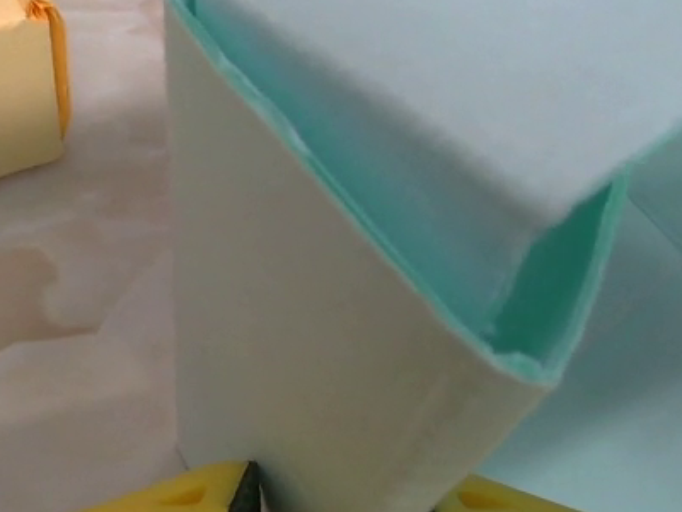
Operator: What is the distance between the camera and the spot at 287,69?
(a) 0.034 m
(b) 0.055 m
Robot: (b)
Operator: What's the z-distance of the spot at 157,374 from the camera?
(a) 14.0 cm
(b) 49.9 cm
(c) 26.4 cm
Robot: (a)
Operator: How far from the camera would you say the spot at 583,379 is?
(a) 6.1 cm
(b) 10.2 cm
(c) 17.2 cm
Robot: (c)
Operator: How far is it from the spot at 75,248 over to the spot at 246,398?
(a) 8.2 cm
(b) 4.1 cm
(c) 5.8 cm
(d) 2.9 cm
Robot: (a)
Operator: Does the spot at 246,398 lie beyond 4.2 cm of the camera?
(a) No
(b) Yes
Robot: (b)
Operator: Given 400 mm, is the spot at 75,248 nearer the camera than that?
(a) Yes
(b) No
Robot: (a)
